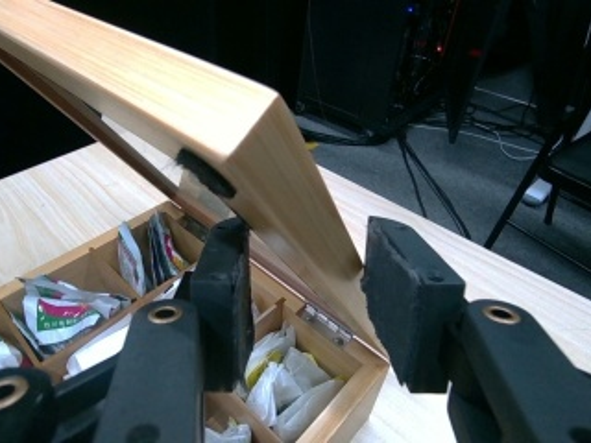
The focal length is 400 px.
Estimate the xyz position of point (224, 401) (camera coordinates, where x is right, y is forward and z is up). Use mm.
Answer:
(-41, 230, -104)

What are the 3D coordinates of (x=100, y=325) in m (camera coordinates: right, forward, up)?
(-0.125, 0.250, -0.067)

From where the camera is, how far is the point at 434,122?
2022 mm

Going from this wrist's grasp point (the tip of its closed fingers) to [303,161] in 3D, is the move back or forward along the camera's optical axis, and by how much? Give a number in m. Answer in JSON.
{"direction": "back", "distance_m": 0.045}

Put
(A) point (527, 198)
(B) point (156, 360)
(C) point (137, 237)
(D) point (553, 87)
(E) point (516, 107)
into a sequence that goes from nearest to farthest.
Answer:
(B) point (156, 360) → (C) point (137, 237) → (A) point (527, 198) → (D) point (553, 87) → (E) point (516, 107)

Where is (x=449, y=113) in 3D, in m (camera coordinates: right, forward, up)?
(0.658, 1.754, 0.464)

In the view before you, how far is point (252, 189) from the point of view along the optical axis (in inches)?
2.41

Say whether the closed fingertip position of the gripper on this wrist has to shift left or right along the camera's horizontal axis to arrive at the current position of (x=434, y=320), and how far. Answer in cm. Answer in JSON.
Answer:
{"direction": "right", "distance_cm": 2.3}

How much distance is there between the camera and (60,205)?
45.1 centimetres

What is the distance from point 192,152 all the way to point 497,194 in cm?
172.2

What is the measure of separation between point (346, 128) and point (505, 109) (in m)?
0.886

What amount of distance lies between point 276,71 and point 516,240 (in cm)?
110.3

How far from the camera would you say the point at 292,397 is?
23.7cm

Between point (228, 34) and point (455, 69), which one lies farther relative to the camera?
point (455, 69)

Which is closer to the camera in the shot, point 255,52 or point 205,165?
point 205,165

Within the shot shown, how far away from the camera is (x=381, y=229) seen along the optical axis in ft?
0.312

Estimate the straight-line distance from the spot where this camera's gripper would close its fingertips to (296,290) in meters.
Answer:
0.172

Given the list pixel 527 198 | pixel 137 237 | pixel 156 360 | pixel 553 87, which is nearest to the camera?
pixel 156 360

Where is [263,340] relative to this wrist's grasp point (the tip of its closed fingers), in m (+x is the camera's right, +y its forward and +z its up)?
(-0.024, 0.157, -0.074)

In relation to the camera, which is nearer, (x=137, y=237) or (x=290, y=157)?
(x=290, y=157)

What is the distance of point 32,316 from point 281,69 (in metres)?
1.573

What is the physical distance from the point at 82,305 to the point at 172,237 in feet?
0.314

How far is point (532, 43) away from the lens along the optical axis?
72.48 inches

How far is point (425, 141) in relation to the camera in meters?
1.879

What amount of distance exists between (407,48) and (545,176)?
0.886 meters

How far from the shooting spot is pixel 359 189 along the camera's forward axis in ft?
1.676

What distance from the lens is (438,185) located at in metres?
1.621
